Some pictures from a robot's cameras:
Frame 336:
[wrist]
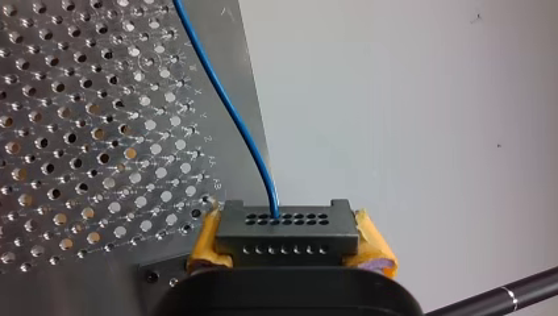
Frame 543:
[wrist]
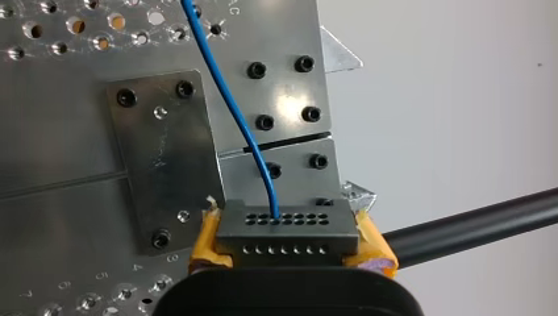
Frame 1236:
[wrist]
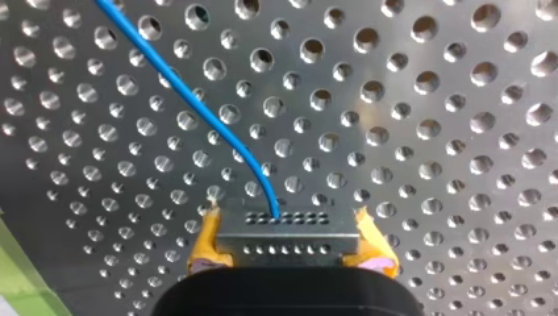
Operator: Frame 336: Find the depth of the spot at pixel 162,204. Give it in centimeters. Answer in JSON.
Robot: {"answer_cm": 32.4}
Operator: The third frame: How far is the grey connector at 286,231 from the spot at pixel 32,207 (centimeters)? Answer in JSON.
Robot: {"answer_cm": 17.3}
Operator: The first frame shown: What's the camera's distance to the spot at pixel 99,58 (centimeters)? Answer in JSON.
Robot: {"answer_cm": 31.0}
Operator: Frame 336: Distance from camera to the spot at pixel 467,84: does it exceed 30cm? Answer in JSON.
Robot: {"answer": true}
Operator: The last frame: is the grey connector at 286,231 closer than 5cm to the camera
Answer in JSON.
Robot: {"answer": false}
